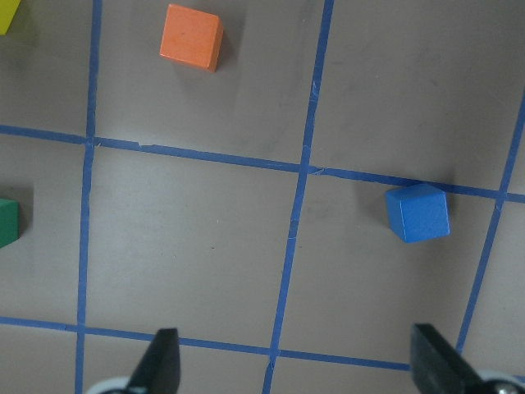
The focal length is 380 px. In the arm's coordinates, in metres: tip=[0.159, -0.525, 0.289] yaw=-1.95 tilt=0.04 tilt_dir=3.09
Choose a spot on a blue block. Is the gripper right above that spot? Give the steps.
Blue block: pixel (418, 213)
Spot straight below the gripper: (271, 210)
Gap right in the picture ≈ 0.152 m
Gap up in the picture ≈ 0.001 m
Picture right, in the arm's axes = (cos(yaw), sin(yaw)) = (cos(-1.95), sin(-1.95)) = (-0.370, -0.929)
Picture up, in the arm's axes = (-sin(yaw), cos(yaw)) = (0.929, -0.370)
Move = gap right × picture right + gap up × picture up = 0.152 × (-0.370, -0.929) + 0.001 × (0.929, -0.370) = (-0.055, -0.142) m
Goal = tip + move = (0.159, -0.525) + (-0.055, -0.142) = (0.104, -0.667) m
Distance to move = √((-0.055)² + (-0.142)²) = 0.152 m
Lined up (within 0.02 m)? 0.152 ≥ 0.02, so no
